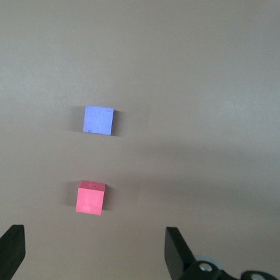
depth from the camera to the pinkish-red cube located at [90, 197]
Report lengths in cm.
55.0 cm
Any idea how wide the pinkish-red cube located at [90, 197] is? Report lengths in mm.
62 mm
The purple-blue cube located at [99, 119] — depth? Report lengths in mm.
521 mm
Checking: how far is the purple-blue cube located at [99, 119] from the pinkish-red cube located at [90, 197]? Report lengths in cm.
18.0 cm
